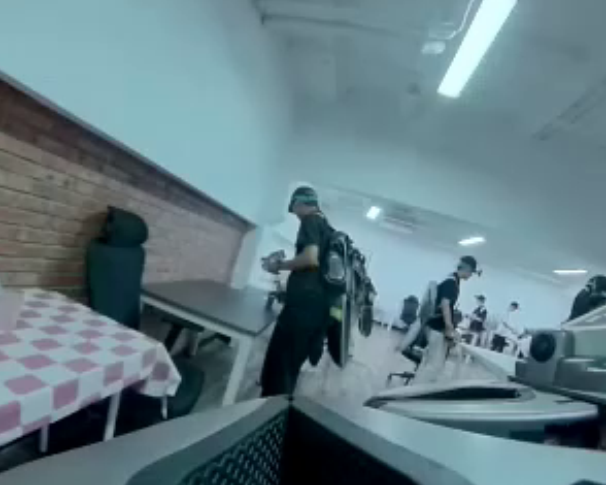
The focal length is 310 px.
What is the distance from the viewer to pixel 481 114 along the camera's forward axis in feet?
10.577

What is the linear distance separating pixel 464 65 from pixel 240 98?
169.9cm

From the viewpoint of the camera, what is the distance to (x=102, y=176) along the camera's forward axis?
49.26 inches

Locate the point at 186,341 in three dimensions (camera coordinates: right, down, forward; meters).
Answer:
(-1.060, 0.911, 2.664)

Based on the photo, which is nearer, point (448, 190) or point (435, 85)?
point (435, 85)

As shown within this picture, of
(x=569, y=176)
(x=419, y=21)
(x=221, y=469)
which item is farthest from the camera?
(x=569, y=176)

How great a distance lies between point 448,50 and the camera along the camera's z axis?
2.105 m

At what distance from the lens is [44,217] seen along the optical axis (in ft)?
3.258

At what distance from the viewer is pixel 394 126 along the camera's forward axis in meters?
3.499

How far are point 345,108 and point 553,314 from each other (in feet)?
14.540

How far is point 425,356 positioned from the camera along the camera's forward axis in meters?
3.319

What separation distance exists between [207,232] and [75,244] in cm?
136.1

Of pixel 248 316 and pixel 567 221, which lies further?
pixel 567 221

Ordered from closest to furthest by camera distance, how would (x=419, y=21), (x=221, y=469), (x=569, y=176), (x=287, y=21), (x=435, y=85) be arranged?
(x=221, y=469)
(x=419, y=21)
(x=287, y=21)
(x=435, y=85)
(x=569, y=176)

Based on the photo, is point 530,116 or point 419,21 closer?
point 419,21

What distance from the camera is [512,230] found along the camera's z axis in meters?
3.363

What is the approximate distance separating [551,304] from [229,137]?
16.918ft

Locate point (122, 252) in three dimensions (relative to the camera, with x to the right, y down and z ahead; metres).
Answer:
(-0.867, 0.050, 1.364)

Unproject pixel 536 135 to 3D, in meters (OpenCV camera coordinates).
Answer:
(2.874, -1.307, 3.230)

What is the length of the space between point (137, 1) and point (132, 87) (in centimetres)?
34.9

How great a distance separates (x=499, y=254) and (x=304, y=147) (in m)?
3.277

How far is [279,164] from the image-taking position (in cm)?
357.2

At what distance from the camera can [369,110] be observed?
3.524 metres
